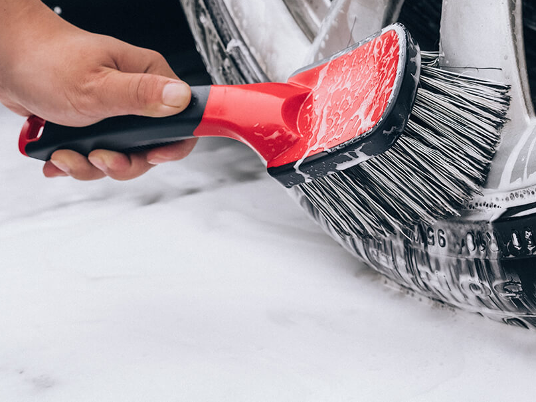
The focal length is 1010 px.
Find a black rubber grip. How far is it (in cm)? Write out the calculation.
Location: (121, 131)
Edges: (24, 149), (201, 116)
Size in pixels = sqrt((201 - 24)^2 + (149 - 116)^2) = 180 px
Real size: about 10.7 cm
Depth = focal length * real size / size in pixels = 1010 * 10.7 / 180 = 60.0 cm
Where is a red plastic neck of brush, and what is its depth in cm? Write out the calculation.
Location: (307, 105)
Edges: (196, 135), (395, 75)
Size in pixels = sqrt((395 - 196)^2 + (135 - 75)^2) = 208 px
Real size: about 11.2 cm
Depth = focal length * real size / size in pixels = 1010 * 11.2 / 208 = 54.4 cm
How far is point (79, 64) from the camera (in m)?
0.582
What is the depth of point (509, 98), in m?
0.517
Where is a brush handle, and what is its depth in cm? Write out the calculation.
Location: (197, 119)
Edges: (18, 143), (299, 109)
Size in pixels = sqrt((299 - 18)^2 + (143 - 109)^2) = 283 px
Real size: about 15.8 cm
Depth = focal length * real size / size in pixels = 1010 * 15.8 / 283 = 56.4 cm
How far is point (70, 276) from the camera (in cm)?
63.5
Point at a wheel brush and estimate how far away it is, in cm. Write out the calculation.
Location: (337, 133)
Edges: (22, 130), (497, 137)
Size in pixels = sqrt((497 - 22)^2 + (137 - 130)^2) = 475 px
Real size: about 24.6 cm
Depth = focal length * real size / size in pixels = 1010 * 24.6 / 475 = 52.3 cm
